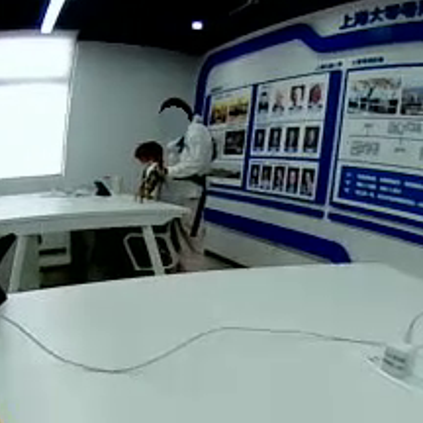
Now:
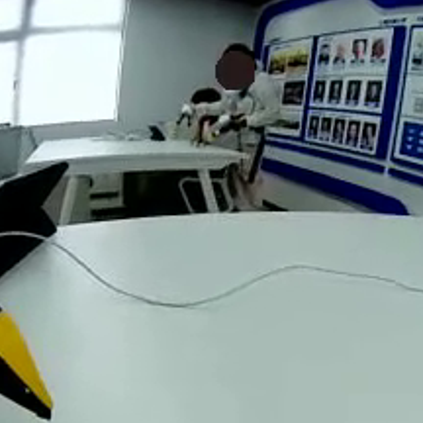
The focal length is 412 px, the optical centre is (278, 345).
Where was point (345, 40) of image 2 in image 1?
[283, 87]
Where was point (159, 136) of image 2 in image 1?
[104, 191]
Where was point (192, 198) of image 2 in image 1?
[137, 254]
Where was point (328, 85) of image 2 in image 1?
[267, 133]
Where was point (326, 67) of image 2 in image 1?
[265, 115]
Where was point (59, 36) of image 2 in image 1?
[10, 88]
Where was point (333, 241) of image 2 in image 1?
[262, 298]
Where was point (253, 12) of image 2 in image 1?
[195, 62]
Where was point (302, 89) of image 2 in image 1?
[243, 138]
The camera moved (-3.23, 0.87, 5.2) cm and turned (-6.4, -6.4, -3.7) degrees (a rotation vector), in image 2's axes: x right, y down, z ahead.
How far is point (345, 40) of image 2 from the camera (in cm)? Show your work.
Same point in image 1: (283, 87)
Lens distortion: too large to triangulate
Estimated depth ≈ 275.8 cm
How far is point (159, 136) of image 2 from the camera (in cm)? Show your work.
Same point in image 1: (104, 191)
Lens distortion: too large to triangulate
Estimated depth ≈ 286.8 cm
